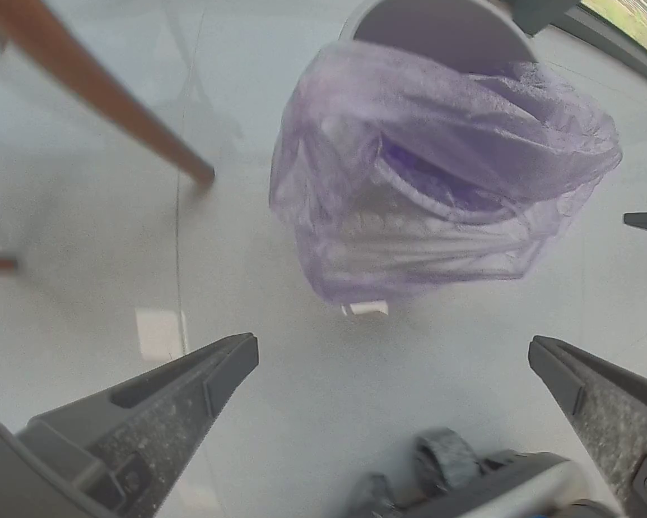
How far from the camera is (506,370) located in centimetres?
50.1

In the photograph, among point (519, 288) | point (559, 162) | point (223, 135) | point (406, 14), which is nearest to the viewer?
point (559, 162)

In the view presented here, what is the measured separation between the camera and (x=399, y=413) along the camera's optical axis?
47.3 cm

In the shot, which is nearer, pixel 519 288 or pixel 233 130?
pixel 233 130

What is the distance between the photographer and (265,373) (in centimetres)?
43.4

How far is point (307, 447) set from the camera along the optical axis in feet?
1.499

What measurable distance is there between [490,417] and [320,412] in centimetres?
34.5

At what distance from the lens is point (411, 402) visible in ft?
1.556

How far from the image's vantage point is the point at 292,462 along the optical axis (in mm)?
456

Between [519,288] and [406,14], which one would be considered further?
[519,288]

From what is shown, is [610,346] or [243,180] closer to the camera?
[243,180]

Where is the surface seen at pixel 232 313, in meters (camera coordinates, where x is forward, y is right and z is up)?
(0.420, -0.128, -0.078)

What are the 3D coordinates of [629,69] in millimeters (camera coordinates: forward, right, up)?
(503, 1020, 603)

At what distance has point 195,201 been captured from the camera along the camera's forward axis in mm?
398

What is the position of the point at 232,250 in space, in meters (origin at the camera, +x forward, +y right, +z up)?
(0.412, -0.127, 0.009)

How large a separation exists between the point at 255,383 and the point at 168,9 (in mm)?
604

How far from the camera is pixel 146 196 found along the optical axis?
38.8 centimetres

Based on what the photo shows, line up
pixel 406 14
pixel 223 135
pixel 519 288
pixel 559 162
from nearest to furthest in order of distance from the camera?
pixel 559 162 < pixel 406 14 < pixel 223 135 < pixel 519 288

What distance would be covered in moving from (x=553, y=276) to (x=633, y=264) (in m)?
0.391

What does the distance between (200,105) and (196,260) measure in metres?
0.222

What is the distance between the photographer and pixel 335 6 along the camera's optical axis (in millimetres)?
391

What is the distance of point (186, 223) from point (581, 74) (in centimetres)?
95.4

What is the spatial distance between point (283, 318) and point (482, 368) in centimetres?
37.1
